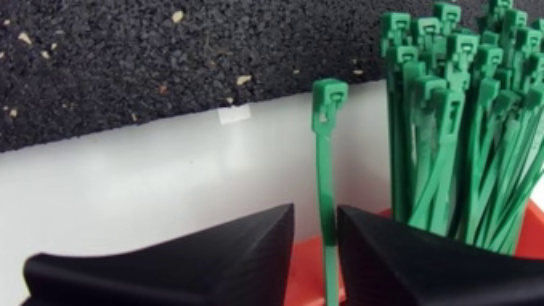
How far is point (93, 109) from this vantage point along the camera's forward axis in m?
0.131

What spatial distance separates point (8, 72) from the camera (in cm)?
11.4

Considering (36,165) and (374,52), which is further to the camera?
(374,52)

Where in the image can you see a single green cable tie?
[328, 151]

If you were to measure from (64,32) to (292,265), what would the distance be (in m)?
0.122

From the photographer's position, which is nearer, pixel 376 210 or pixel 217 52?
pixel 217 52

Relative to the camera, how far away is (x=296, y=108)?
173 mm

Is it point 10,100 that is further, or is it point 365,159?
point 365,159

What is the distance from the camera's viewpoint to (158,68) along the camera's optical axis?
0.448 ft

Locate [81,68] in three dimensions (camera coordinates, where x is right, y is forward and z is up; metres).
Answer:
(-0.075, 0.125, 0.031)

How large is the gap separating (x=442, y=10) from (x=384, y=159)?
11.1cm

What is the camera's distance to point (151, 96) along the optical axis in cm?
13.8

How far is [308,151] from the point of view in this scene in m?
0.180

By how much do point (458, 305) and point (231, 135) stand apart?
0.138m

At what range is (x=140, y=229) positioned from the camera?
0.158m

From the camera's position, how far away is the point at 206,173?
0.540 feet

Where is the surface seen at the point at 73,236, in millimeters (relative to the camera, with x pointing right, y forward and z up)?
(-92, 147, -40)

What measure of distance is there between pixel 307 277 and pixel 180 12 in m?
0.111
